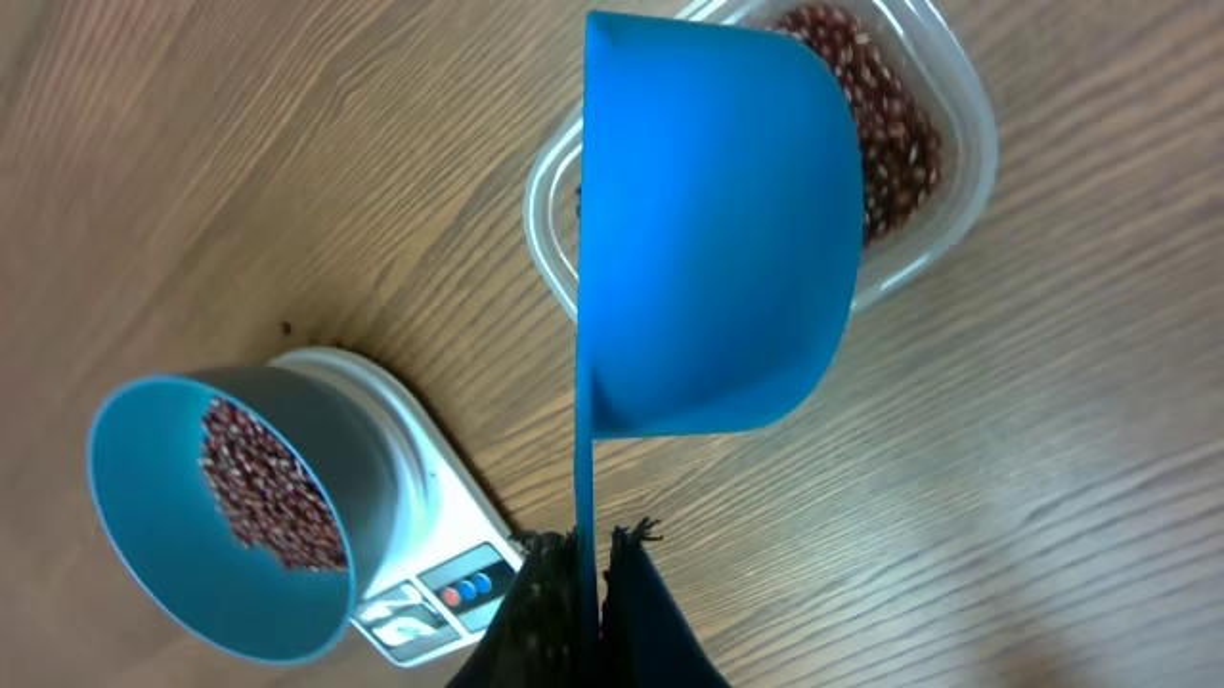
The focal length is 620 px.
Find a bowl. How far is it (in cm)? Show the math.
Position in the image: (264, 610)
Endpoints: (92, 427), (375, 568)
Span in pixels = √((375 − 92)² + (568 − 427)²) = 316 px
Real span ≈ 16.5 cm
Distance from the camera = focal length × real span ÷ span in pixels = 620 × 16.5 ÷ 316 = 32.4 cm
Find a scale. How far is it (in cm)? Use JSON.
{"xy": [444, 576], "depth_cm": 38.7}
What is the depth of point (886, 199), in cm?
22.9
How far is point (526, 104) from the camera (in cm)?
30.5
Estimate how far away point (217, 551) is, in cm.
37.2
